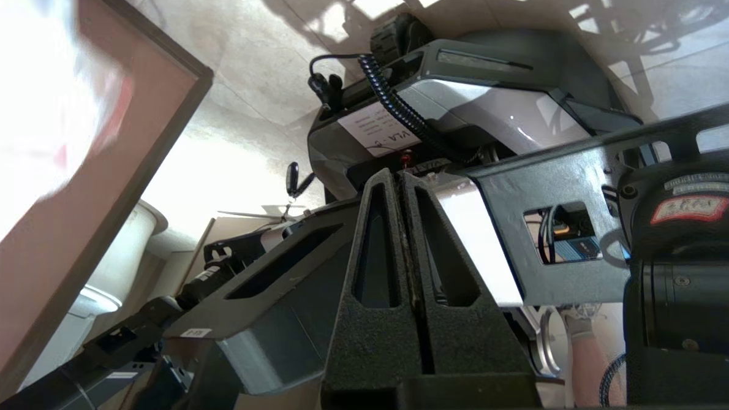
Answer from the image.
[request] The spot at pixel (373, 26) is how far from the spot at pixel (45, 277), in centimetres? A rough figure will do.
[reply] 70 cm
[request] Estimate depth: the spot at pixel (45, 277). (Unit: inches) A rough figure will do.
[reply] 26 in
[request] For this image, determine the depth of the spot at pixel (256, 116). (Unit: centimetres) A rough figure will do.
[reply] 104 cm
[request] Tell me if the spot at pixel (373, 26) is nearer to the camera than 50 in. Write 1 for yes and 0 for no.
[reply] 1
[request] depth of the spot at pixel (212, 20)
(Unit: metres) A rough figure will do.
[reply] 0.81 m
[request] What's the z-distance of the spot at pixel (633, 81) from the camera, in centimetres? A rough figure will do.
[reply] 69 cm
